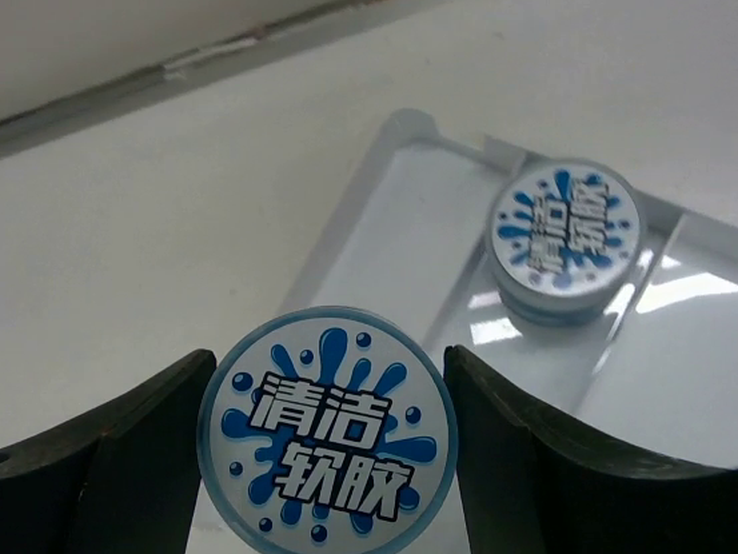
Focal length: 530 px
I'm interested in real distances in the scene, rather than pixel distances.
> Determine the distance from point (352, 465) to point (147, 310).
290mm or so.
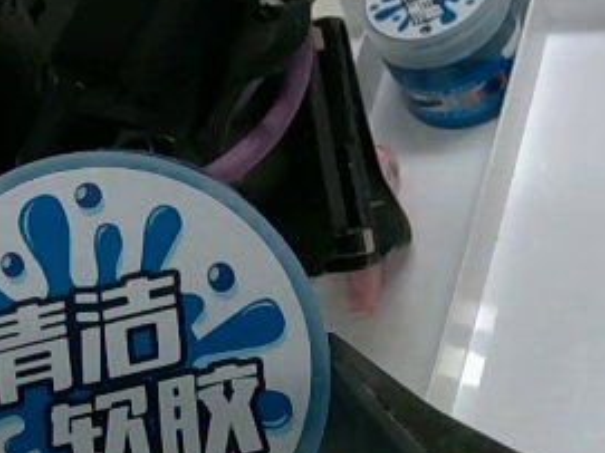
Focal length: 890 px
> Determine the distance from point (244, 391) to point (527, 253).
308mm or so.
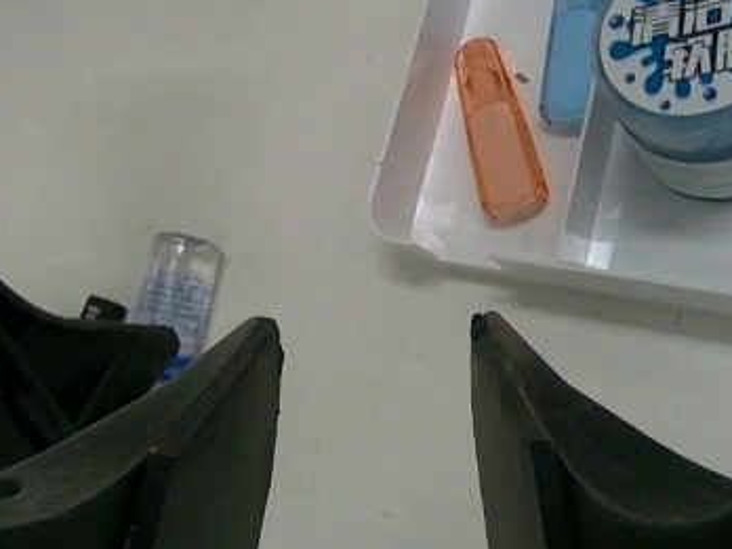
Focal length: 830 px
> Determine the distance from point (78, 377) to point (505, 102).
199mm or so.
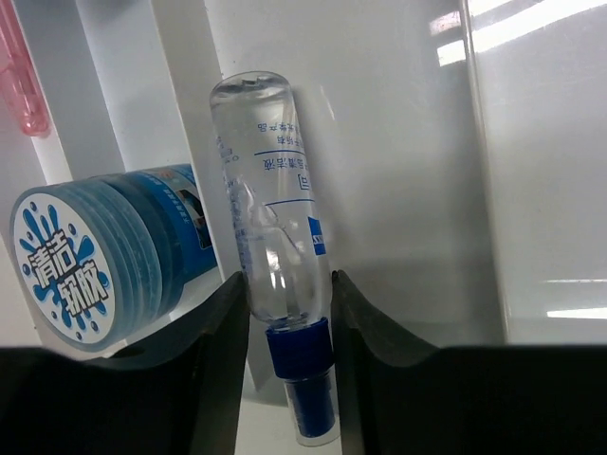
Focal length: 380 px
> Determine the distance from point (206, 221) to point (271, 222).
37mm or so.
